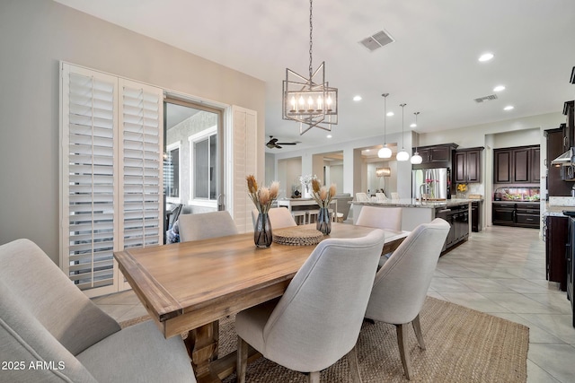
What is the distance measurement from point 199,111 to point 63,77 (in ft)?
4.85

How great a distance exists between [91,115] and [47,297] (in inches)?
82.1

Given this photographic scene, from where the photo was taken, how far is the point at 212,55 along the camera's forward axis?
3152 mm

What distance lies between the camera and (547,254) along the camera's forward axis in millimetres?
2844

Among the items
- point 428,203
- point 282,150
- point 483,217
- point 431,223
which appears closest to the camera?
point 431,223

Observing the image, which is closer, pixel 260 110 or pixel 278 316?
pixel 278 316

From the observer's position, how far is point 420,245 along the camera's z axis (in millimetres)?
1302

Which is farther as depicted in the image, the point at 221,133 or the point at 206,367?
the point at 221,133

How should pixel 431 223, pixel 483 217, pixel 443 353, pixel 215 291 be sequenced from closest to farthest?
pixel 215 291 < pixel 431 223 < pixel 443 353 < pixel 483 217

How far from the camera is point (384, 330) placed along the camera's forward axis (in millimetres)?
1997

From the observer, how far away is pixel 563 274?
2.70 meters

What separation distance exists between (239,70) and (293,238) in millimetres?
2833

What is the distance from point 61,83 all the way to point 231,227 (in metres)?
2.05

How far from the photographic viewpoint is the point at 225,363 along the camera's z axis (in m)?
1.47

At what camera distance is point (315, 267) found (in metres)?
0.94

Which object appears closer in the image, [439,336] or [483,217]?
[439,336]

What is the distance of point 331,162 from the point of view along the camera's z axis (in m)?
12.6

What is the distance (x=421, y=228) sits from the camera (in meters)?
1.29

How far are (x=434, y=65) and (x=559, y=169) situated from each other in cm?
338

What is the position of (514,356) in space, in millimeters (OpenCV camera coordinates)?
(1512, 1102, 1661)

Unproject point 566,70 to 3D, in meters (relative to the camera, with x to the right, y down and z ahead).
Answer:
(3.96, -1.72, 3.54)

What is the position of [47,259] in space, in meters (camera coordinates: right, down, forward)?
(-1.07, 0.30, 1.11)

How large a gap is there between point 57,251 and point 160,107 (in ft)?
5.76
